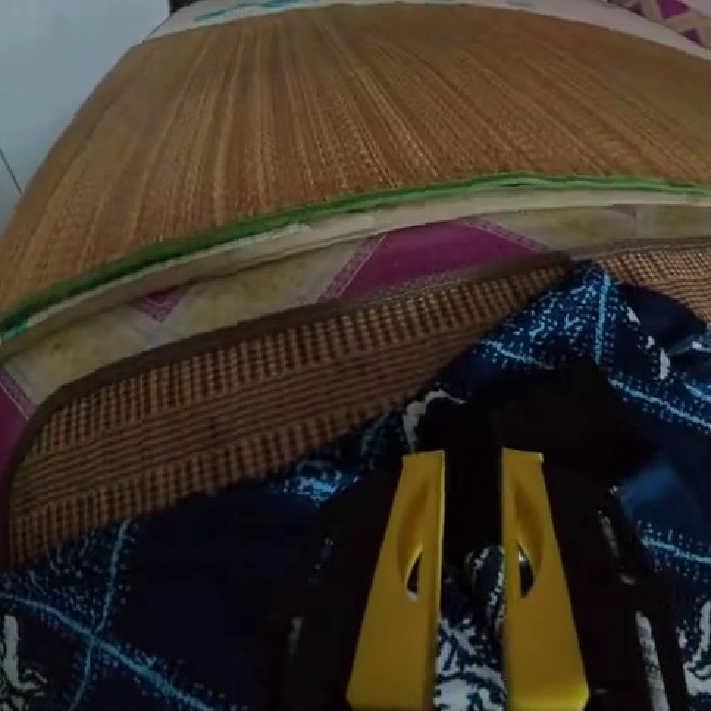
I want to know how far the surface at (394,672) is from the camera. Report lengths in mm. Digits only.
54
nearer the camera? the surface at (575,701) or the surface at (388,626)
surface at (575,701)
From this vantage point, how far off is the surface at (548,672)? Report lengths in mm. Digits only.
46
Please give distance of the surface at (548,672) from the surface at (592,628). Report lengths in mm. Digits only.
12
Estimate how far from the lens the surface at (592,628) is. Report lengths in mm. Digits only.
51
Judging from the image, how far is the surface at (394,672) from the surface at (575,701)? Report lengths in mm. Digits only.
30
